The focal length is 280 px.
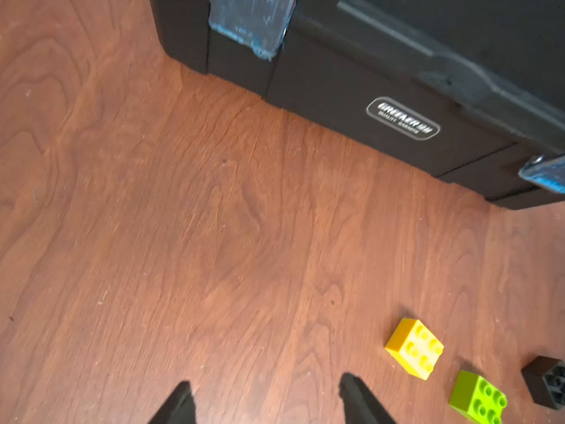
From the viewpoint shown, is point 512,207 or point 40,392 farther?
point 512,207

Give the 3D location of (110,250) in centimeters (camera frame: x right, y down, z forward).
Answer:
(-12.5, 2.6, 19.5)

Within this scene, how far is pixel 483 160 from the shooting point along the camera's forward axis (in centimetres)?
23.9

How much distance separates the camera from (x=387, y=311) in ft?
0.802

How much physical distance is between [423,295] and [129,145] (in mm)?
281

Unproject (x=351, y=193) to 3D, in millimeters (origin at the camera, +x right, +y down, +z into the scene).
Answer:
(63, -15, 258)

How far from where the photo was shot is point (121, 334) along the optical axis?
186mm

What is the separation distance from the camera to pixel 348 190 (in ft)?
0.847

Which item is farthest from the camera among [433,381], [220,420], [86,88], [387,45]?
[433,381]

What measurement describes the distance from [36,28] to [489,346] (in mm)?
467

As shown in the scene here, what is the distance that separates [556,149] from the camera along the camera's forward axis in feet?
0.636

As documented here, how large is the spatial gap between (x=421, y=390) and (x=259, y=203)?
0.207 m

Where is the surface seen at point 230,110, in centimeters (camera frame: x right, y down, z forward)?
(-4.5, -8.1, 24.2)

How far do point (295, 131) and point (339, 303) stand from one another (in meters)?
0.147

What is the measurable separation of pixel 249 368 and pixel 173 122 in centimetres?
19.2

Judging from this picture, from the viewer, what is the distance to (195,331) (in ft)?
0.652

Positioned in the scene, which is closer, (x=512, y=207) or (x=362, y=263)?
(x=362, y=263)

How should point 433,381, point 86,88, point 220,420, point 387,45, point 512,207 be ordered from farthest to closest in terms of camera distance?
point 512,207
point 433,381
point 86,88
point 220,420
point 387,45

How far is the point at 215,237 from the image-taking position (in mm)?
217

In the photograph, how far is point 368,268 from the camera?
0.248 meters

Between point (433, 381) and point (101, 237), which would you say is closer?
point (101, 237)

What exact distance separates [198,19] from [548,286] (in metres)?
0.409

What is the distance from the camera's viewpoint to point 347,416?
3.47 inches
